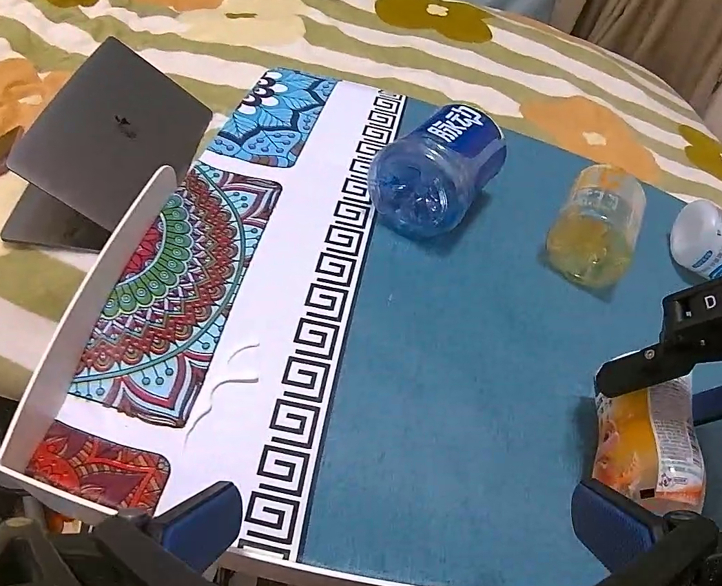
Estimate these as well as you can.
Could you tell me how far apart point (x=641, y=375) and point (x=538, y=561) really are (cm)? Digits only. 10.1
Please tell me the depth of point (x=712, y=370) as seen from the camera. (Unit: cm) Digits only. 30.7
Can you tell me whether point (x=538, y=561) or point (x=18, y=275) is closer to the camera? point (x=538, y=561)
